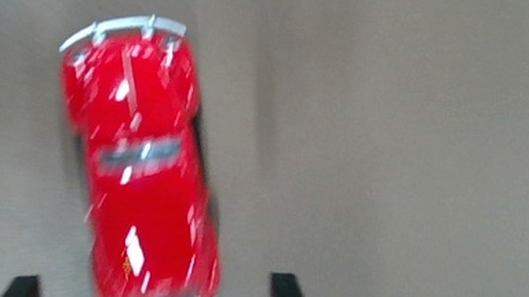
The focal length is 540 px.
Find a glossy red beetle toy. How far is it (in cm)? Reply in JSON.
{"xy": [128, 79], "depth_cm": 17.1}
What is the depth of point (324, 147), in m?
0.211
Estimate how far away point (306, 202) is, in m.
0.213
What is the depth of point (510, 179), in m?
0.223
